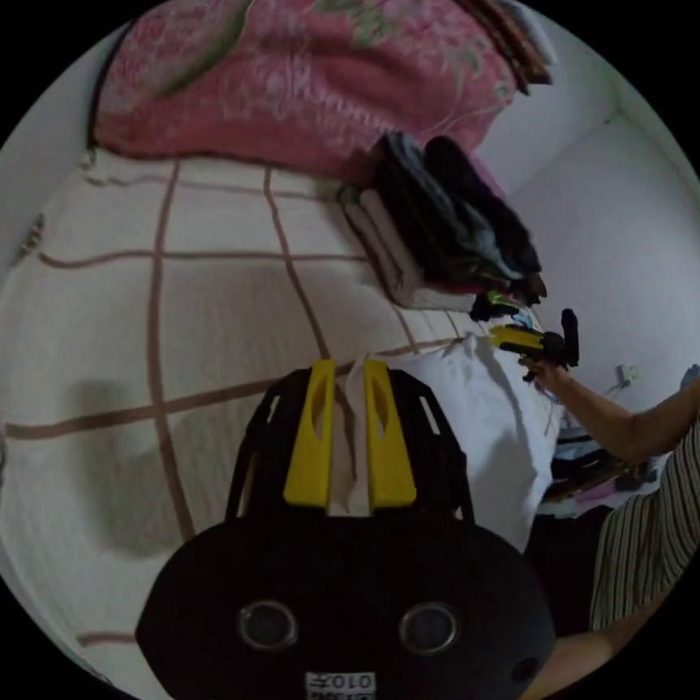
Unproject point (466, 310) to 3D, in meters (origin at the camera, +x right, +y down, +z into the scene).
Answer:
(0.316, -0.110, 0.570)

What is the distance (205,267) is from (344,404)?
9.50 inches

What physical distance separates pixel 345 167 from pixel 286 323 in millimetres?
380

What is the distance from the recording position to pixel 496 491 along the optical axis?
0.326 metres

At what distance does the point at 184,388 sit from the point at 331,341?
0.178 m

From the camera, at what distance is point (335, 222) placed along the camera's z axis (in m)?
0.438

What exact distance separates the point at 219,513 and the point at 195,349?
0.512 ft

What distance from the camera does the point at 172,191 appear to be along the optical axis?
254mm

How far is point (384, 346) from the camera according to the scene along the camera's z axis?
1.110ft

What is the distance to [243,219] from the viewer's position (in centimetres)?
31.2

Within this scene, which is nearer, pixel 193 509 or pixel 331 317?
pixel 193 509

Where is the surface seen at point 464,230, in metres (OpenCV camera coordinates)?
(0.167, -0.176, 0.287)

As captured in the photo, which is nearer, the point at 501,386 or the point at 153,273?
the point at 153,273

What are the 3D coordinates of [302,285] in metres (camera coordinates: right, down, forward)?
(-0.065, -0.091, 0.311)

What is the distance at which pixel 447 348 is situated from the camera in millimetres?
428

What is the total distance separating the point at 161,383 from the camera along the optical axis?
0.163 m

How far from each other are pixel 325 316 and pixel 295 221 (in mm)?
215

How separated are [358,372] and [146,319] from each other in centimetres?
24.7

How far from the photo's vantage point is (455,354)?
16.27 inches

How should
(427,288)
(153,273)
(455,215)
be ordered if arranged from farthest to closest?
(427,288) → (455,215) → (153,273)

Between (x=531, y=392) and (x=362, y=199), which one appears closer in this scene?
(x=362, y=199)

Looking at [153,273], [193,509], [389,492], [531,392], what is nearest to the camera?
[389,492]

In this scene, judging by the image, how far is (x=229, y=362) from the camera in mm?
209
